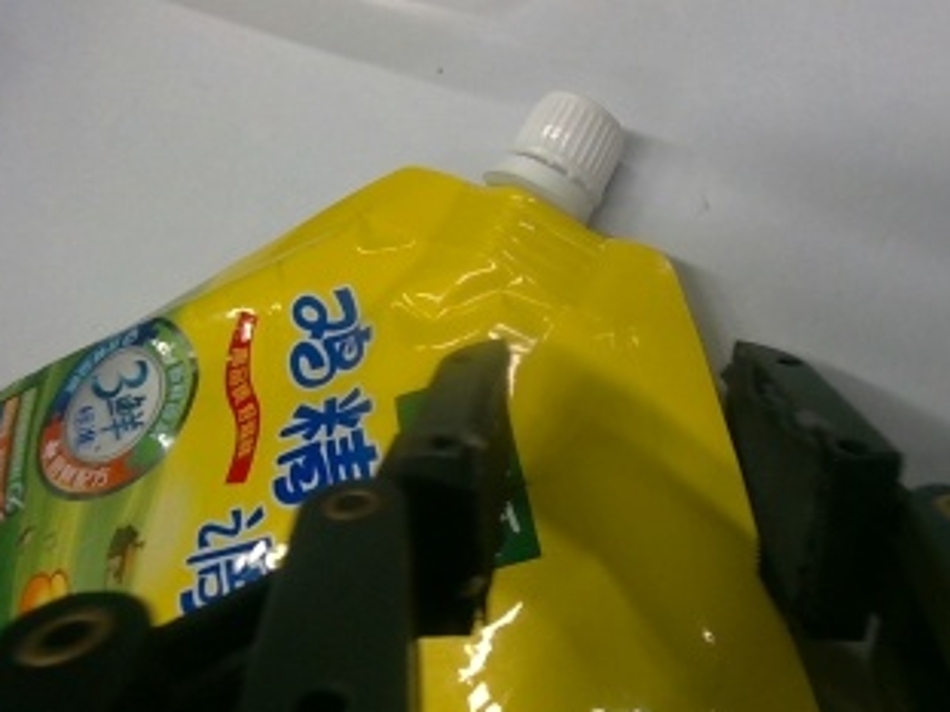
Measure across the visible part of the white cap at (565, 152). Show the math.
True span ≈ 2.1 cm
Endpoints: (521, 132), (612, 175)
Span in the image = √((612 − 521)² + (175 − 132)²) = 101 px
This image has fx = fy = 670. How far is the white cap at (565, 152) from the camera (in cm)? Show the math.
Distance from the camera = focal length × true span ÷ span in the image = 670 × 2.1 ÷ 101 = 13.9 cm
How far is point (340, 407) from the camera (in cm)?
10.9
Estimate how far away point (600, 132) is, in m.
0.14
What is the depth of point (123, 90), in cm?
23.3
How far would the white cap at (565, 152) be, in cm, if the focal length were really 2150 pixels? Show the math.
Distance from the camera = focal length × true span ÷ span in the image = 2150 × 2.1 ÷ 101 = 44.7 cm
